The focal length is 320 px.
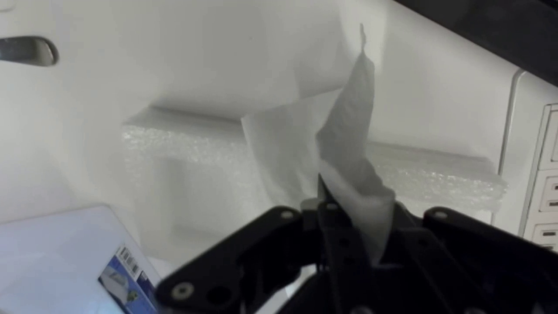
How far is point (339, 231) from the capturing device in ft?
0.34

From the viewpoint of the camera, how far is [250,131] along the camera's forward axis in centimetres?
18.9

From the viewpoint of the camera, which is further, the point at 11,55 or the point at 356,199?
the point at 11,55

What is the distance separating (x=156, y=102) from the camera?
205 mm

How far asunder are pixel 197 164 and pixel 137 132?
4.0 centimetres

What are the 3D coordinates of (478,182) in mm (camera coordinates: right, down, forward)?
(110, 14, 179)

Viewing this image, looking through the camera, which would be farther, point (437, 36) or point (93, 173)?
point (93, 173)

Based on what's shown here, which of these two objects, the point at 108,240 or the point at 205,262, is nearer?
the point at 205,262

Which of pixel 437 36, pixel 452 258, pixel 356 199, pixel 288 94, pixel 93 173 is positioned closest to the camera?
pixel 452 258

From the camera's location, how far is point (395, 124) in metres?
0.19

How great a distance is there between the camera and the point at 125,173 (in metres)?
0.24

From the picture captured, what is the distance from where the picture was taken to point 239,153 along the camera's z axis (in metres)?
0.19

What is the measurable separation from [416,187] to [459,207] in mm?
27

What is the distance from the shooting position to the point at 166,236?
242mm

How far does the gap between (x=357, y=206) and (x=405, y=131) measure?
8.3 centimetres

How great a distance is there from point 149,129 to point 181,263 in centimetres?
12.1

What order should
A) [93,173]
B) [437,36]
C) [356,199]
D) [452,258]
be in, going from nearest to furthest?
1. [452,258]
2. [356,199]
3. [437,36]
4. [93,173]

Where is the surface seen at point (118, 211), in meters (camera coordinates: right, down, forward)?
(-0.131, 0.043, 0.259)

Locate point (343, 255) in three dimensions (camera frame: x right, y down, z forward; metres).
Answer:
(0.018, 0.028, 0.092)

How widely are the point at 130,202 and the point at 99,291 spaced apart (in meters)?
0.07

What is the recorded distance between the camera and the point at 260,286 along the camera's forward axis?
109 mm

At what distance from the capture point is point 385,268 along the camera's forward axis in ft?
0.32

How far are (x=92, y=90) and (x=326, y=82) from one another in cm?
14.9
